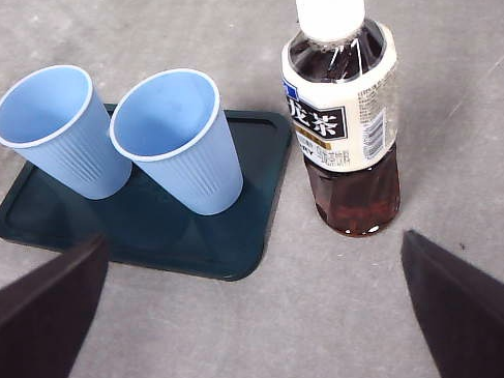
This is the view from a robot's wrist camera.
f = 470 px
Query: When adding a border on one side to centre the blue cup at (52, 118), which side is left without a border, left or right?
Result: Right
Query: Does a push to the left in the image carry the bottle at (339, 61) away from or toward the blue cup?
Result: Toward
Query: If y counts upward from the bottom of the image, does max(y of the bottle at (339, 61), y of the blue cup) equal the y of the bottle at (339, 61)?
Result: Yes
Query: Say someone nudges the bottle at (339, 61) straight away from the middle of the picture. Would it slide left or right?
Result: Right
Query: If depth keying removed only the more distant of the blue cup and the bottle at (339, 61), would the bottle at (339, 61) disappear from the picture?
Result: No
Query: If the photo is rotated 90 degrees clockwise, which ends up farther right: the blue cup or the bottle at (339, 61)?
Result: The bottle
